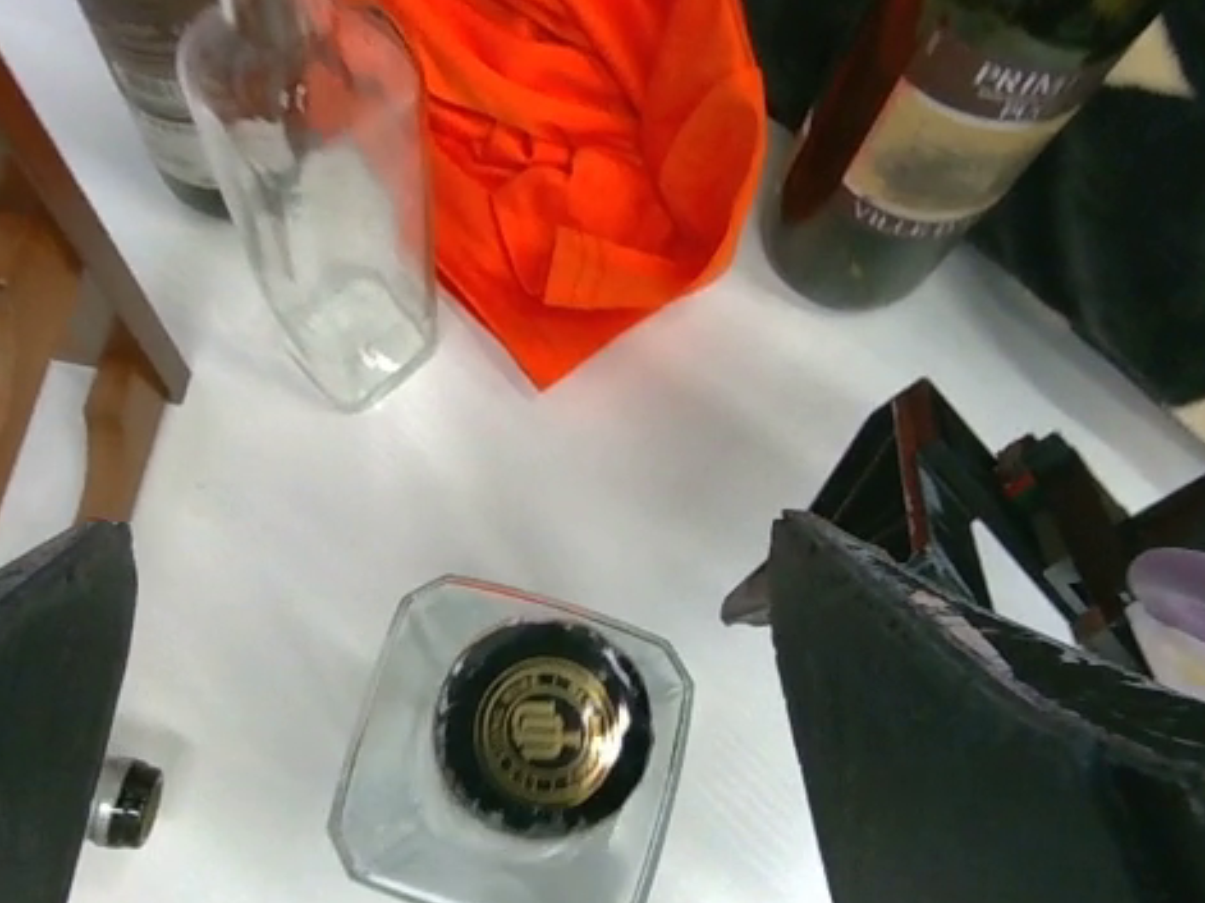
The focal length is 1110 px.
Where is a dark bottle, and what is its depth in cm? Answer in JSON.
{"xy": [1014, 1], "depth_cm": 30.0}
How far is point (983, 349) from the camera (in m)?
0.46
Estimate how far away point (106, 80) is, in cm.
50.6
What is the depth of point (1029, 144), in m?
0.34
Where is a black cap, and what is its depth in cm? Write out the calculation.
Location: (546, 730)
Opposite edges: (436, 729), (651, 729)
Apparent size = 651 - 436 = 215 px
Physical size ≈ 2.9 cm
Distance = focal length × physical size / apparent size = 1110 × 2.9 / 215 = 15.0 cm
